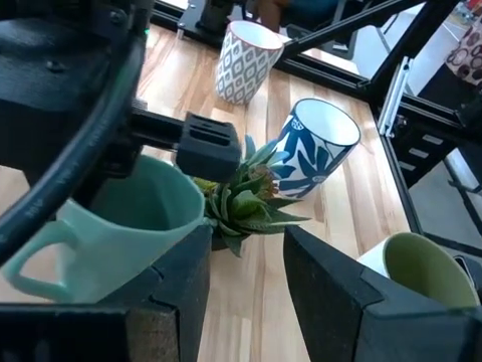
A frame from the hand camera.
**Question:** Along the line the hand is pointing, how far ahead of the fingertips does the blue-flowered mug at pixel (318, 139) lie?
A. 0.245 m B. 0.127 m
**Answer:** A

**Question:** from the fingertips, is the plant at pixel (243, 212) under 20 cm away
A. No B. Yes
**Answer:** B

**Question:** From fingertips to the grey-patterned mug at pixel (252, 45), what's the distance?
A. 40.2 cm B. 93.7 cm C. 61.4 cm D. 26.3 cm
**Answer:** A

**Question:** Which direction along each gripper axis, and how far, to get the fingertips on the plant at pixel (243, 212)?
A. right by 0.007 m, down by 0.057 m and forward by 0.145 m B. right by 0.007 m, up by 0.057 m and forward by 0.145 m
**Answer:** A

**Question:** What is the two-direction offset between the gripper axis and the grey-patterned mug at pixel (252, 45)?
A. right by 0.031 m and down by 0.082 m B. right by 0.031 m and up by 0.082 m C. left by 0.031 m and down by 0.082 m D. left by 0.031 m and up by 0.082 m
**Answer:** B

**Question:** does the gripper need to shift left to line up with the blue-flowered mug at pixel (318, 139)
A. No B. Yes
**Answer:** A

